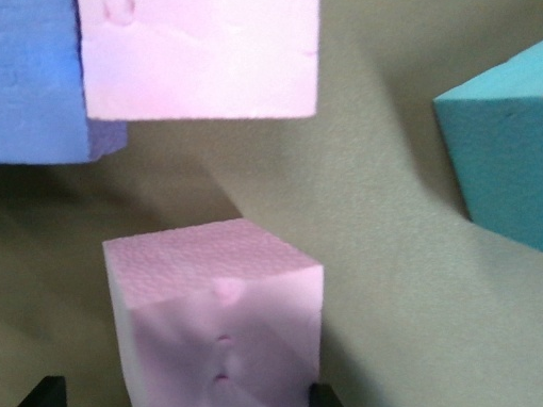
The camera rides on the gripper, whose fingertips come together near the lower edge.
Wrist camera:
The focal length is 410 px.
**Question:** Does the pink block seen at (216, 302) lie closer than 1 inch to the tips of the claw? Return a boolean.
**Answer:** False

